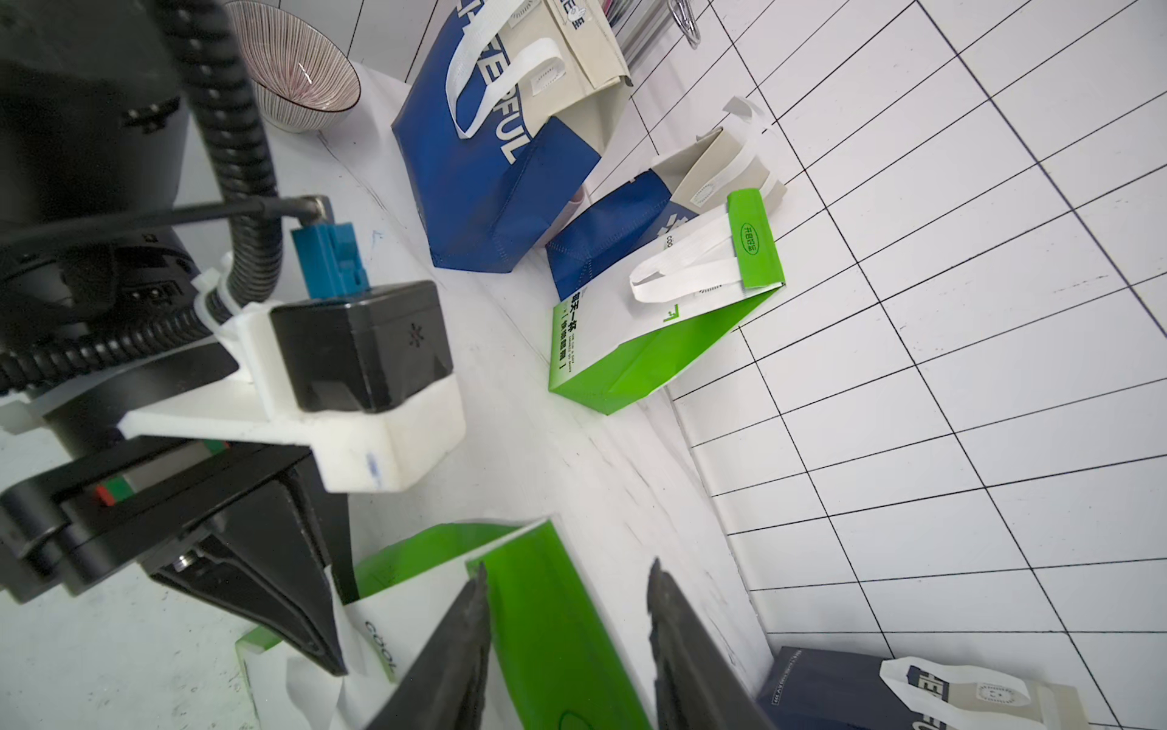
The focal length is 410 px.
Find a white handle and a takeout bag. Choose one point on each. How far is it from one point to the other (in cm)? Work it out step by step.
White handle: at (541, 56), depth ~ 33.7 cm
Takeout bag: at (520, 92), depth ~ 35.0 cm
Offset across the image ~ 2.7 cm
Depth offset = 35.0 - 33.7 = 1.3 cm
Distance = sqrt(offset across the image**2 + depth offset**2) = sqrt(2.7**2 + 1.3**2) = 3.0 cm
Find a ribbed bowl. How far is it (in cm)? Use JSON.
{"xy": [306, 82], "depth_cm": 41.6}
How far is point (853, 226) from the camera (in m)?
0.509
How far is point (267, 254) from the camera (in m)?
0.099
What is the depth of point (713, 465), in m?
0.655
